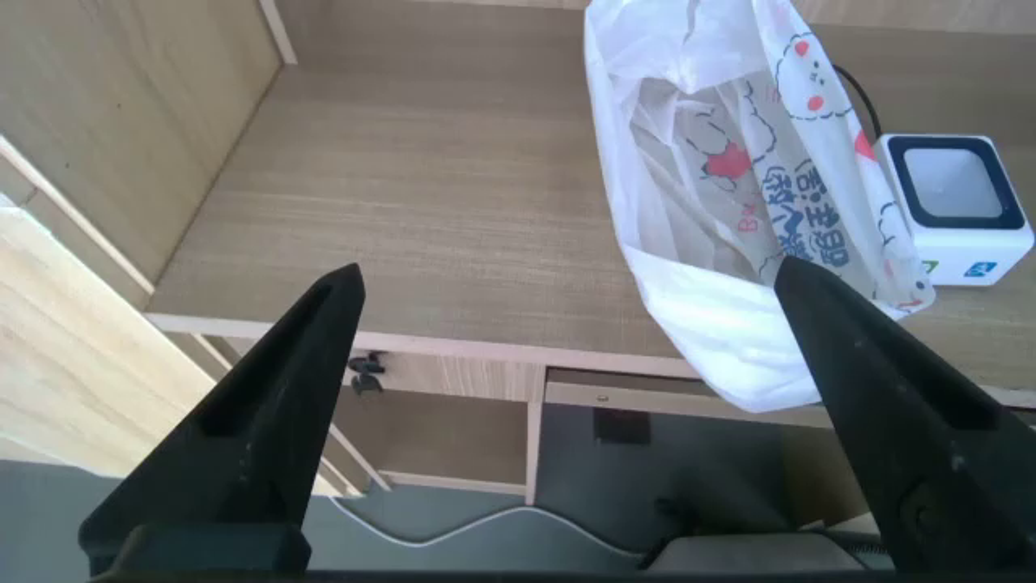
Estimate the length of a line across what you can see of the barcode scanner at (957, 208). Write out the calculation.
True span ~ 12.9 cm
Edges: (924, 134), (992, 283)
Span in the image = sqrt((992 - 924)**2 + (283 - 134)**2) = 164 px
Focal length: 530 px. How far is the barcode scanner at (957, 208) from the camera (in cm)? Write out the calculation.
Depth = focal length * true span / span in the image = 530 * 12.9 / 164 = 41.7 cm
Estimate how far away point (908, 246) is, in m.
0.344
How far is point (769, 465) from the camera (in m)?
1.039
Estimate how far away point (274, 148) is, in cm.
50.6
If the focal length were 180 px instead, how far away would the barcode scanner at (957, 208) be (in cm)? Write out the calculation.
Depth = focal length * true span / span in the image = 180 * 12.9 / 164 = 14.2 cm
